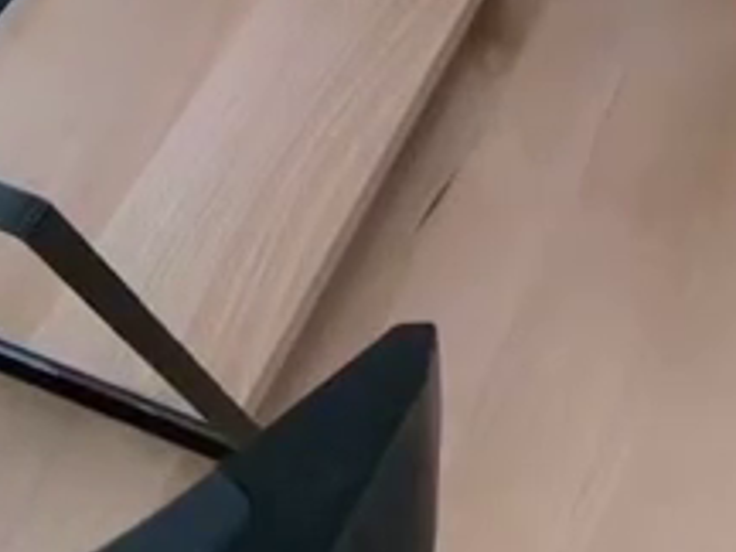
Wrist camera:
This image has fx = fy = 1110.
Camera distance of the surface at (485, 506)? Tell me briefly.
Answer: 39.1 cm from the camera.
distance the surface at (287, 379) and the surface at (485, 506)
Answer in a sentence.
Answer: It comes to 9.2 cm.
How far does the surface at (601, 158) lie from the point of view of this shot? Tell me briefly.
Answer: Depth: 44.8 cm.
